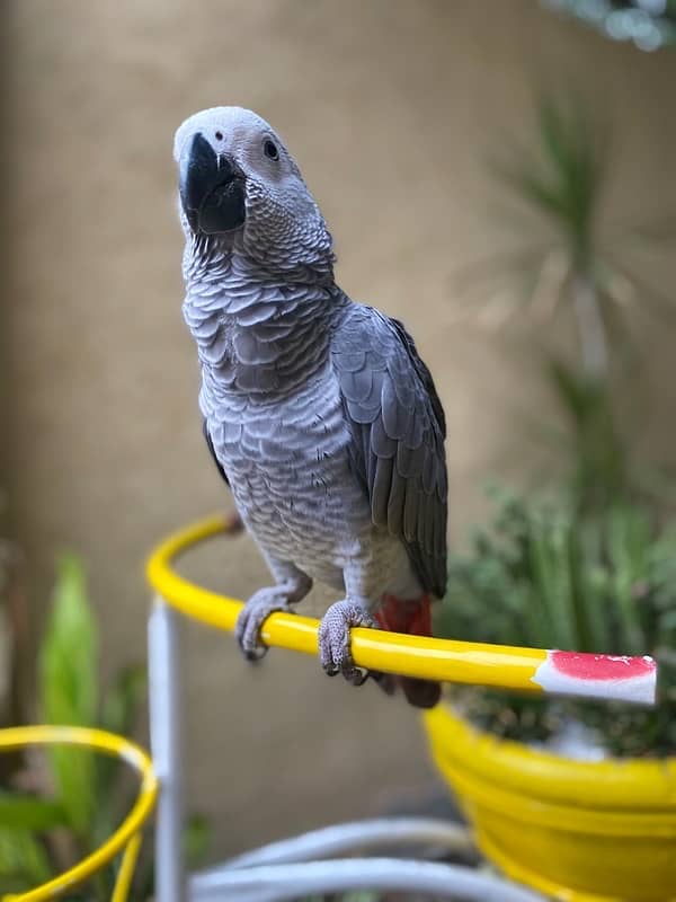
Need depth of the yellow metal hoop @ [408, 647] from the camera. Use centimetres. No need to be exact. 44 cm
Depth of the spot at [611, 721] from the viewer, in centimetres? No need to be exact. 66 cm
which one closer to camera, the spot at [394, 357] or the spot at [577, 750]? The spot at [394, 357]
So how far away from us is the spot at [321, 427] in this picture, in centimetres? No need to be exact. 48 cm
